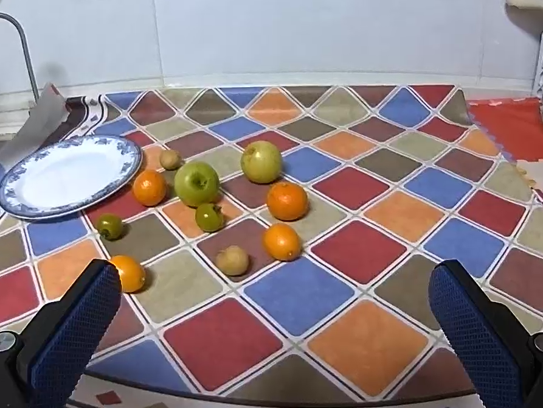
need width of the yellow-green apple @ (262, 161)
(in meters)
0.050 m.
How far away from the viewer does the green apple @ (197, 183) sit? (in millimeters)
388 mm.
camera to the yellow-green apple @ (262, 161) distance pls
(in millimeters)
424 mm.
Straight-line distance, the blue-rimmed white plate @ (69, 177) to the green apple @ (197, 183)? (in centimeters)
21.5 cm.
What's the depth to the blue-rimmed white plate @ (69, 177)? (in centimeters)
46.2 cm.
